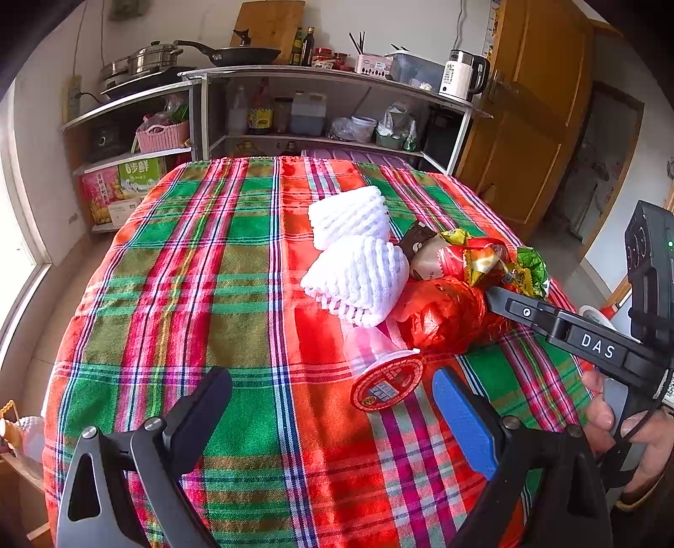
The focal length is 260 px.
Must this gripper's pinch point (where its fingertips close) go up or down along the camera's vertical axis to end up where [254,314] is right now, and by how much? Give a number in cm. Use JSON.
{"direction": "up", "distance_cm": 2.1}

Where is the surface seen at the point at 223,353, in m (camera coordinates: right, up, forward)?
(-0.072, -0.038, 0.153)

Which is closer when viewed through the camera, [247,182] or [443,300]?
[443,300]

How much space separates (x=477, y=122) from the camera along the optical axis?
863 mm

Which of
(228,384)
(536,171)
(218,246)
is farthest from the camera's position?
(536,171)

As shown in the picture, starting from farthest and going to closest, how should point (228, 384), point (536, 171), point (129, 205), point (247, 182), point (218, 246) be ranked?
point (536, 171), point (129, 205), point (247, 182), point (218, 246), point (228, 384)

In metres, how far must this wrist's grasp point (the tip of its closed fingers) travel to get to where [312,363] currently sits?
0.034

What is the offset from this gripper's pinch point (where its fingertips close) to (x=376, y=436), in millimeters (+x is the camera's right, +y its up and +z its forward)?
(25, -46, 0)

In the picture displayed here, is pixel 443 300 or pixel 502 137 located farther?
pixel 502 137

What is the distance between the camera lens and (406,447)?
0.127 metres

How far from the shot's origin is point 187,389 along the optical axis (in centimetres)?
13.1

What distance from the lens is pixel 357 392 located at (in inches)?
4.95

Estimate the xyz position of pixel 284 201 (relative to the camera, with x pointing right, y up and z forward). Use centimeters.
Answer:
(-6.1, 11.4, 29.9)

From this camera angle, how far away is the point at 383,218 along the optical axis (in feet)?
0.625

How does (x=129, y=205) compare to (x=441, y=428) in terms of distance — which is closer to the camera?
(x=441, y=428)

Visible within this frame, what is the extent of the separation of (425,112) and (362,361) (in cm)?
147.0

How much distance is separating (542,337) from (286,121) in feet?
4.134

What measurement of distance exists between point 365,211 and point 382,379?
0.125 m

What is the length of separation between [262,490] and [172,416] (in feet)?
0.228

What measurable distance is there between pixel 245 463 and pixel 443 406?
0.102 m

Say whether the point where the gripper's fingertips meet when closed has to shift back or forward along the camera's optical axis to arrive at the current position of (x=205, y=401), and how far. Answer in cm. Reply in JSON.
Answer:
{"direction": "back", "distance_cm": 4.9}

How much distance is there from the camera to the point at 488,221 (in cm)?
37.6

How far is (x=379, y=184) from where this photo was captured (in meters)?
0.380

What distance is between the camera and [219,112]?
832mm

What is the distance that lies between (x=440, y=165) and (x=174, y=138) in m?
1.139

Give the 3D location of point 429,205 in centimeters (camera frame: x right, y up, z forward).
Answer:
(14.8, 13.8, 36.7)

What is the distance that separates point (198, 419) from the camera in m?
0.074
